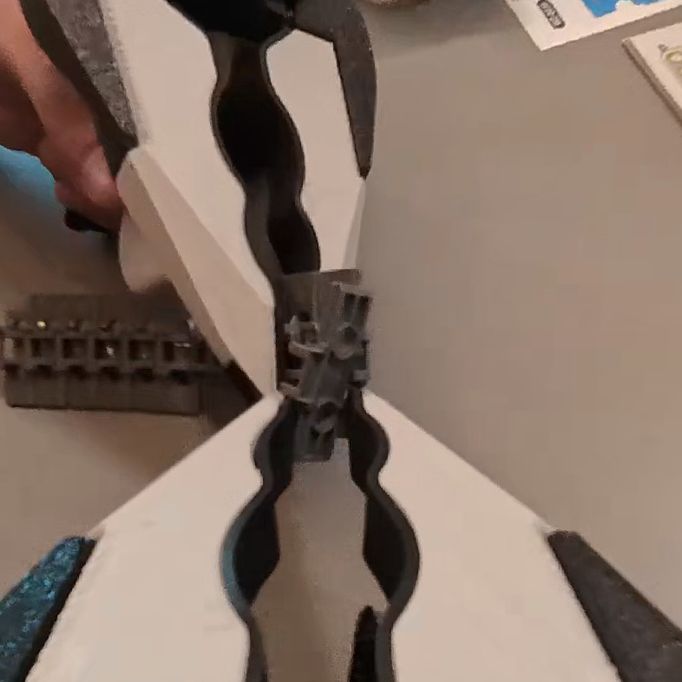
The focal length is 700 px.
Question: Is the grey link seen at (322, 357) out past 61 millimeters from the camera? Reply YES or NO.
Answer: YES

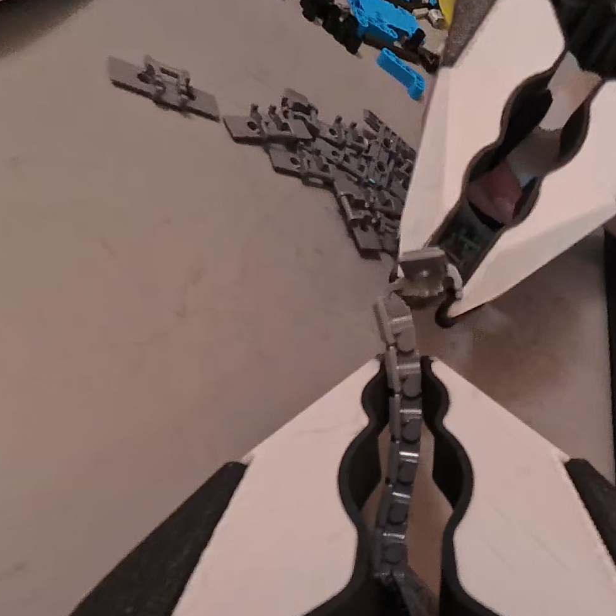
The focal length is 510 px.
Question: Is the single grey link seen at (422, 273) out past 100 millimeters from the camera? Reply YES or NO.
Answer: YES

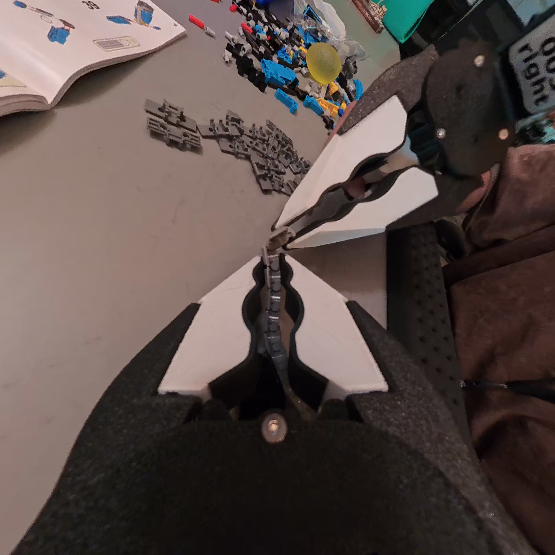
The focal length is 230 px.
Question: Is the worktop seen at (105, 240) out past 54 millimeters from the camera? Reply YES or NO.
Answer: YES

